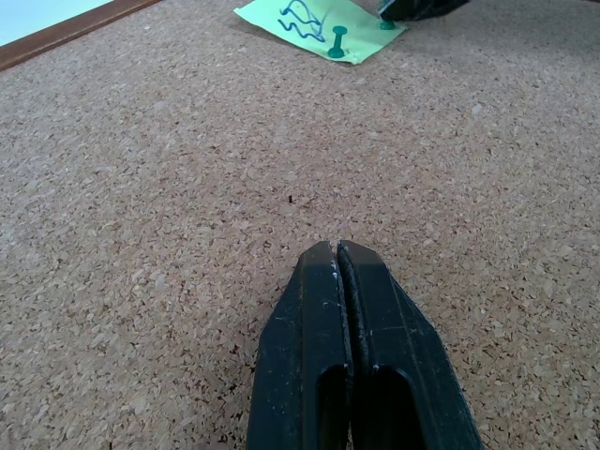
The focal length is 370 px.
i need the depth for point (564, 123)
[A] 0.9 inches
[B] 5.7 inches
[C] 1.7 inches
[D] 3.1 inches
B
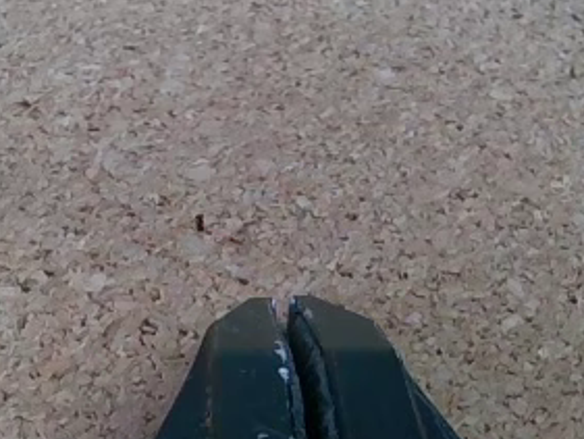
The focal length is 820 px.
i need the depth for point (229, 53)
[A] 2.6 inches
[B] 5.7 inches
B
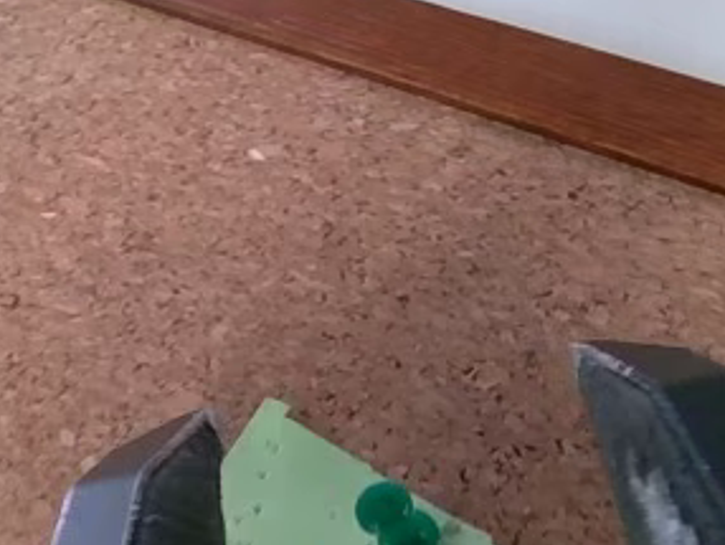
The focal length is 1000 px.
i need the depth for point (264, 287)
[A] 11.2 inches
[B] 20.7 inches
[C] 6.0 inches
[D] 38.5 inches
C
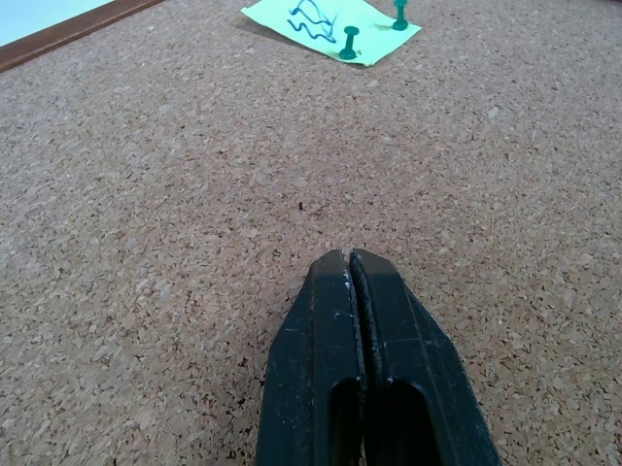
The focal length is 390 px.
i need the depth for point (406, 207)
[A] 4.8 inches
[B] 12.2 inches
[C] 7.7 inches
A
